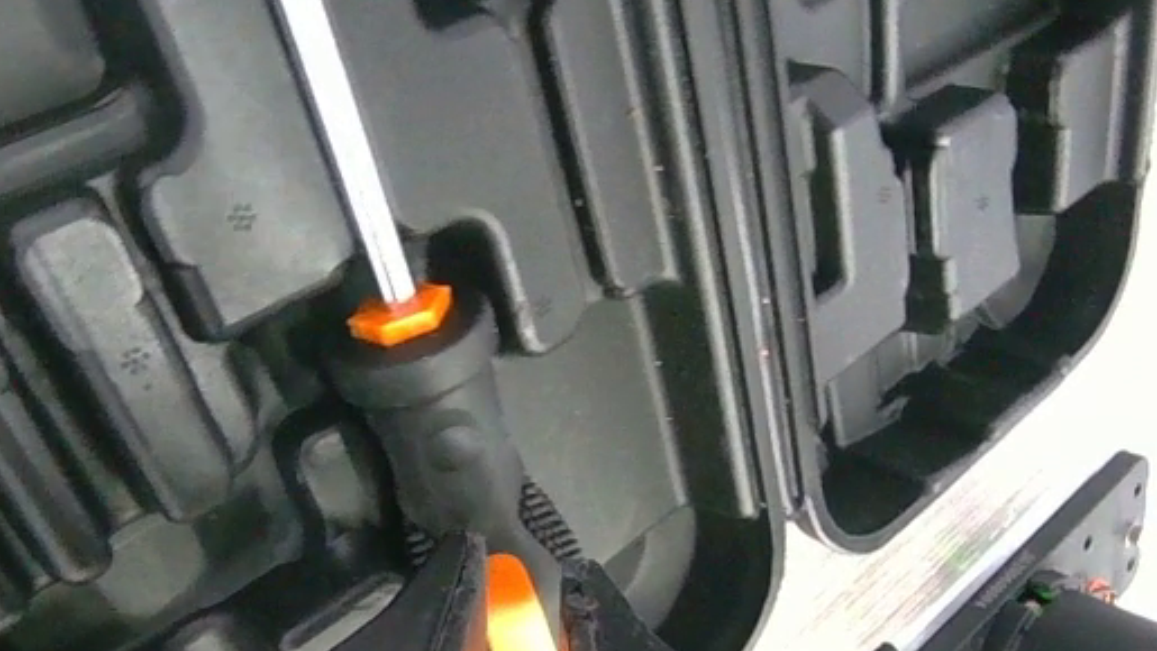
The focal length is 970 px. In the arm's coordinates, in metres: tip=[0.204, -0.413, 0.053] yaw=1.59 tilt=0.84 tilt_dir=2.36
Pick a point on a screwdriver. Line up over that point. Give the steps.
Screwdriver: at (410, 367)
Going straight down, the gripper lands at: (502, 563)
Gap right in the picture: about -0.014 m
Gap up in the picture: about 0.033 m
Picture right, in the arm's axes = (cos(yaw), sin(yaw)) = (cos(1.59), sin(1.59)) = (-0.019, 1.000)
Picture up, in the arm's axes = (-sin(yaw), cos(yaw)) = (-1.000, -0.019)
Move = gap right * picture right + gap up * picture up = -0.014 * (-0.019, 1.000) + 0.033 * (-1.000, -0.019) = (-0.033, -0.015) m
Goal = tip + move = (0.204, -0.413) + (-0.033, -0.015) = (0.171, -0.428) m
Distance to move = sqrt((-0.033)^2 + (-0.015)^2) = 0.036 m
Lined up before the move (within 0.02 m)? 0.036 >= 0.02, so no
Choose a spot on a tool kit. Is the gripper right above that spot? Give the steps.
Tool kit: at (192, 254)
Going straight down, the gripper lands at: (502, 563)
Gap right in the picture: about -0.041 m
Gap up in the picture: about 0.050 m
Picture right, in the arm's axes = (cos(yaw), sin(yaw)) = (cos(1.59), sin(1.59)) = (-0.019, 1.000)
Picture up, in the arm's axes = (-sin(yaw), cos(yaw)) = (-1.000, -0.019)
Move = gap right * picture right + gap up * picture up = -0.041 * (-0.019, 1.000) + 0.050 * (-1.000, -0.019) = (-0.049, -0.042) m
Goal = tip + move = (0.204, -0.413) + (-0.049, -0.042) = (0.155, -0.455) m
Distance to move = sqrt((-0.049)^2 + (-0.042)^2) = 0.065 m
Lined up (within 0.02 m)? 0.065 >= 0.02, so no
